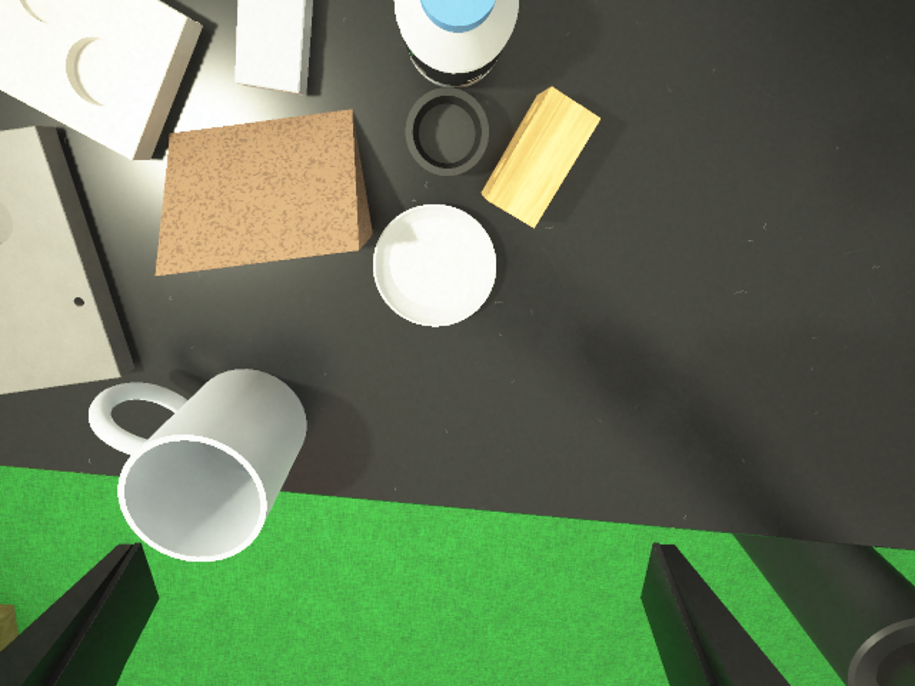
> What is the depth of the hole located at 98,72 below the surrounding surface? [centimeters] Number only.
0.7
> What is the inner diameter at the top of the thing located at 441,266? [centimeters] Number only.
6.8
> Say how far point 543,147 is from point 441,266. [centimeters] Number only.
9.4
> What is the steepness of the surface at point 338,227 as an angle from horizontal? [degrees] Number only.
40
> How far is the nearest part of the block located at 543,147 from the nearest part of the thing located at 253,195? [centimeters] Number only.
6.6
